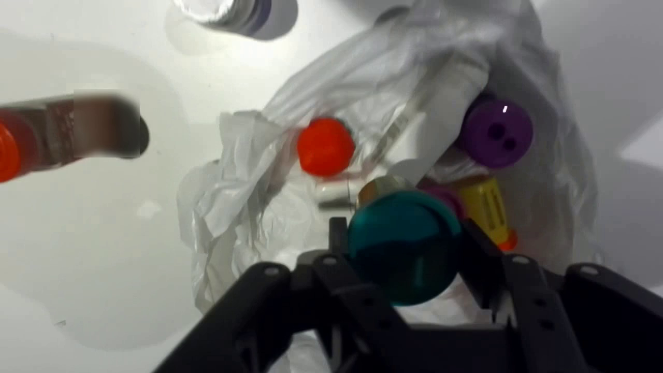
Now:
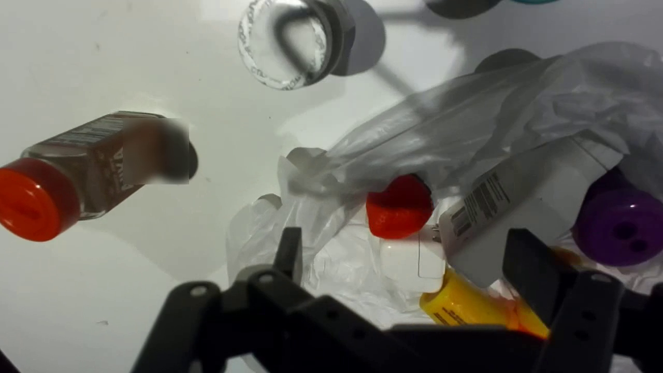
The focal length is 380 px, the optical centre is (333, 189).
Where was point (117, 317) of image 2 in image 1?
[76, 314]
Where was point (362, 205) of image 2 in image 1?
[295, 152]
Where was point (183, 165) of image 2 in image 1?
[135, 140]
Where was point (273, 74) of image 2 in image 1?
[198, 13]
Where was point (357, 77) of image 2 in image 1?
[277, 43]
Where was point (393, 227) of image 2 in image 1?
[321, 161]
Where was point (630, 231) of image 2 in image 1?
[501, 131]
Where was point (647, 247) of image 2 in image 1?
[517, 143]
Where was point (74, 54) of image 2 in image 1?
[30, 46]
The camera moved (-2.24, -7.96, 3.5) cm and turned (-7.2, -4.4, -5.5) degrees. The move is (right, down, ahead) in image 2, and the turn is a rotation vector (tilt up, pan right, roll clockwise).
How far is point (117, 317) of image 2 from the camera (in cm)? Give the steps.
Same point in image 1: (76, 314)
Lens distortion: small
Without the rotation = (76, 314) rotated by (7.2, 4.4, 5.5) degrees = (115, 237)
Shift in y = 237 - 317 = -80 px
Pixels from centre = 237 - 189 = 48 px
Depth = (focal length * move down - pixels from centre * move ahead) / shift = (380 * (-7.96) - 48 * 3.5) / (-80) = (-3024.8 - 168) / (-80) = -3192.8 / (-80) = 39.9 cm
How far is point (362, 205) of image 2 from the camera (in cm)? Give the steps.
Same point in image 1: (295, 152)
Lens distortion: small
Without the rotation = (295, 152) rotated by (7.2, 4.4, 5.5) degrees = (330, 101)
Shift in y = 101 - 205 = -104 px
Pixels from centre = 101 - 189 = -88 px
Depth = (focal length * move down - pixels from centre * move ahead) / shift = (380 * (-7.96) - (-88) * 3.5) / (-104) = (-3024.8 - (-308)) / (-104) = -2716.8 / (-104) = 26.1 cm
